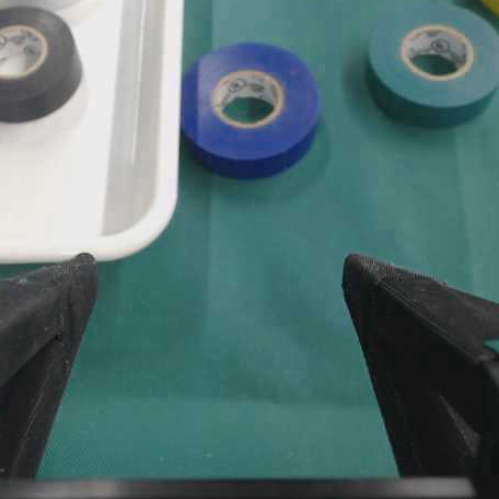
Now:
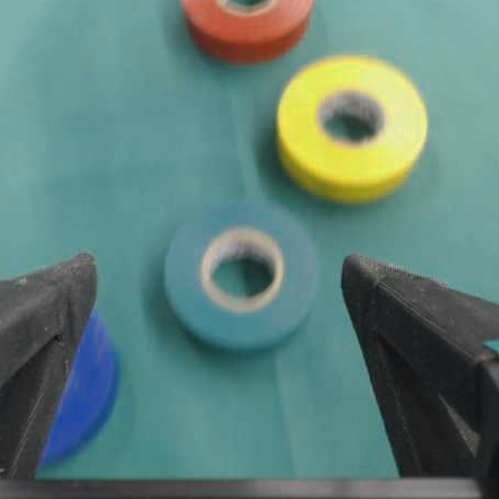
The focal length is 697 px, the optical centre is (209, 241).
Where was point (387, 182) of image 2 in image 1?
out of view
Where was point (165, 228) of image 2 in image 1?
[366, 27]
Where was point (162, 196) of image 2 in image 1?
[365, 4]
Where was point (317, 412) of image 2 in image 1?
[487, 176]
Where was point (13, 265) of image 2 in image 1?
[234, 39]
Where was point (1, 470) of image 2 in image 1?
on the gripper
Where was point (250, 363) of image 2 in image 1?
[431, 133]
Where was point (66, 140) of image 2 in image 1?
out of view
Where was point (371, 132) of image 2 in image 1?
out of view
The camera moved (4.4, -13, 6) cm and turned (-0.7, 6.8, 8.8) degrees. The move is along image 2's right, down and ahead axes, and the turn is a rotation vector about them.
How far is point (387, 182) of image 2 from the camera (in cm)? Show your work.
Match in image 1: out of view, so can't triangulate
Depth ≈ 33.9 cm
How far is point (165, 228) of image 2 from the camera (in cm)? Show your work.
Match in image 1: (366, 27)
Lens distortion: small
Corrected for the turn = (366, 27) rotated by (0.7, -6.8, -8.8) degrees = (247, 6)
Shift in y = 6 - 228 = -222 px
Pixels from centre = 6 - 241 = -235 px
Depth = (focal length · move down - pixels from centre · move ahead) / shift = (697 · (-13) - (-235) · 6) / (-222) = (-9061 - (-1410)) / (-222) = -7651 / (-222) = 34.5 cm
